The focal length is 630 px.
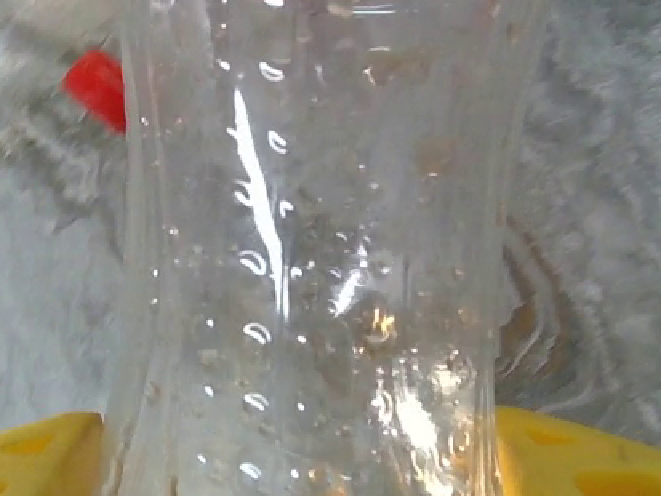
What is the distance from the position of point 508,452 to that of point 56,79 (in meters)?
0.265

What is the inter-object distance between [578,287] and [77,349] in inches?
6.49

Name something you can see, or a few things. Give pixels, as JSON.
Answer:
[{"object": "bottle", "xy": [309, 220]}]

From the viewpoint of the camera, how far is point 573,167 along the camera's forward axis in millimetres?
193

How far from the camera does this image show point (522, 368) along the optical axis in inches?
6.96

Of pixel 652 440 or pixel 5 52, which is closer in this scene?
pixel 652 440

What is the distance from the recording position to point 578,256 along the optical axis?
7.23 inches

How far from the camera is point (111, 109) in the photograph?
0.714ft

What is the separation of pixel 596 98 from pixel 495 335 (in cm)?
8.2

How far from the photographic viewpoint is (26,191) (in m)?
0.254

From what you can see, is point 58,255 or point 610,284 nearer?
point 610,284

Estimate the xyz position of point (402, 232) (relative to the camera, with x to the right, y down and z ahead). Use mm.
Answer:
(16, -4, 139)

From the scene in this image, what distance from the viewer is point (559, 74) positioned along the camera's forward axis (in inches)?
8.12

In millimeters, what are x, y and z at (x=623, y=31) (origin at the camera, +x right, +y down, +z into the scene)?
(95, -71, 205)

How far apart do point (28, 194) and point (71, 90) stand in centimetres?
6.4

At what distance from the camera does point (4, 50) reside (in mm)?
295

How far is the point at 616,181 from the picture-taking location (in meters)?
0.188

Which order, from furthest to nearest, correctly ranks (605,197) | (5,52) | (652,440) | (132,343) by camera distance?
1. (5,52)
2. (132,343)
3. (605,197)
4. (652,440)
